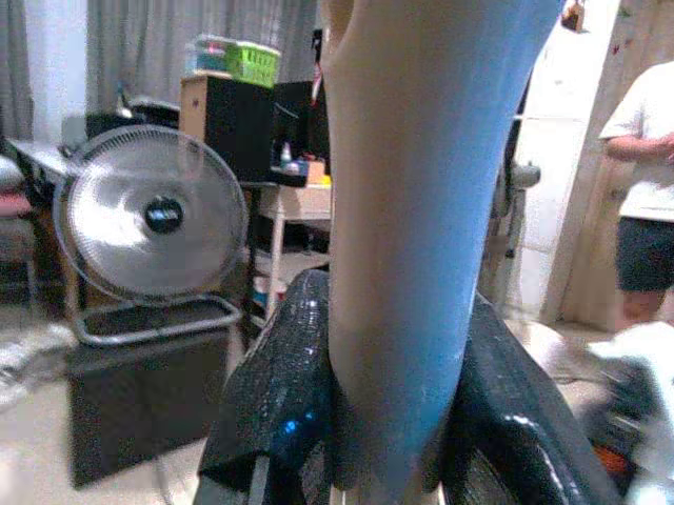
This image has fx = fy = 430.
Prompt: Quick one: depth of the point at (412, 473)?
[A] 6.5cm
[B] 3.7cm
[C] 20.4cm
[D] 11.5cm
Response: [A]

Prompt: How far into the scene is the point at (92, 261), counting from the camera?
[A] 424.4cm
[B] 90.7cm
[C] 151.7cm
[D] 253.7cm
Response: [B]

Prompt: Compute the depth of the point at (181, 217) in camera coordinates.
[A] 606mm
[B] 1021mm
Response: [B]

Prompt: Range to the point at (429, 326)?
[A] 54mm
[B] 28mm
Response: [A]

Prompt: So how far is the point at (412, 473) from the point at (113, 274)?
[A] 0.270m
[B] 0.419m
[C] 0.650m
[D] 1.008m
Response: [D]

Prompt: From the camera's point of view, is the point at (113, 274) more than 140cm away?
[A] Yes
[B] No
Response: [B]

